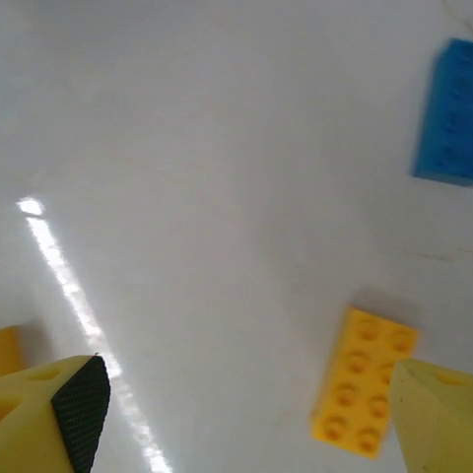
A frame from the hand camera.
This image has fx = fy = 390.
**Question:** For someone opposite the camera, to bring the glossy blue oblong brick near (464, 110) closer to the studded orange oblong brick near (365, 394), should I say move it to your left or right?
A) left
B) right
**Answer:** B

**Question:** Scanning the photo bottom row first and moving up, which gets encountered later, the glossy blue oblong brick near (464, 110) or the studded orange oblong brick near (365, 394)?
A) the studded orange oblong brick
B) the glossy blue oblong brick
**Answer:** B

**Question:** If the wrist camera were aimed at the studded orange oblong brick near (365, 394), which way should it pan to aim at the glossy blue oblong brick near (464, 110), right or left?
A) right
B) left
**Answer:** A

